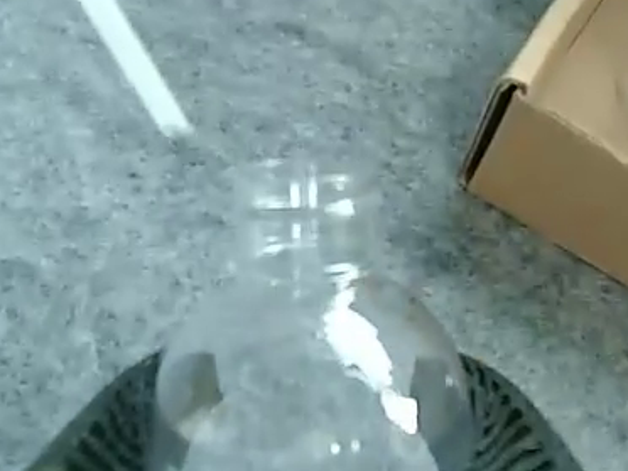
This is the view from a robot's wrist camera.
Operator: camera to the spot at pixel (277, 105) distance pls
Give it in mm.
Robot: It's roughly 200 mm from the lens.
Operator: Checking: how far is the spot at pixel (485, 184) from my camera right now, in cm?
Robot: Somewhere near 18.4 cm.
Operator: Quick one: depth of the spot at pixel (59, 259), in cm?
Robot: 17.5 cm, roughly.
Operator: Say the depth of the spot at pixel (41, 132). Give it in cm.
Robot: Somewhere near 19.0 cm.
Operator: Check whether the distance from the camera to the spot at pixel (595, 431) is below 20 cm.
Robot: yes
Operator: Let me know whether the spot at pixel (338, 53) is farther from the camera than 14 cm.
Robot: yes
